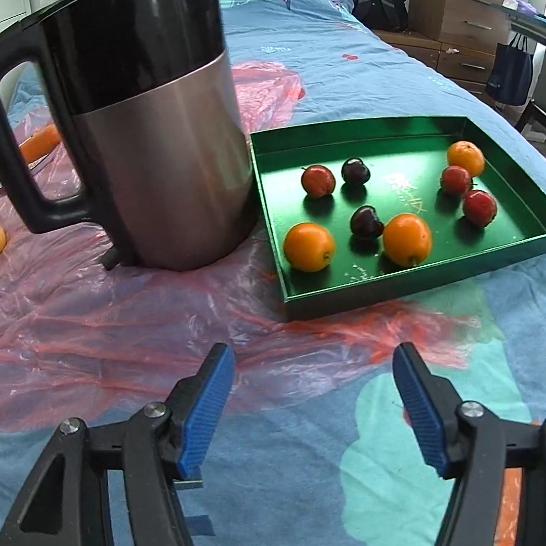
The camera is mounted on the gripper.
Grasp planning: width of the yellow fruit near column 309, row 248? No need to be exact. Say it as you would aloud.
Four centimetres.
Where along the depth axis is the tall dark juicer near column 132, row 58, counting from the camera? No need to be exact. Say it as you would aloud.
Twelve centimetres.
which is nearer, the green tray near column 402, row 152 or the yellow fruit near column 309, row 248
The yellow fruit.
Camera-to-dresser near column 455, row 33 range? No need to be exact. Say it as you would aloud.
One hundred seventeen centimetres.
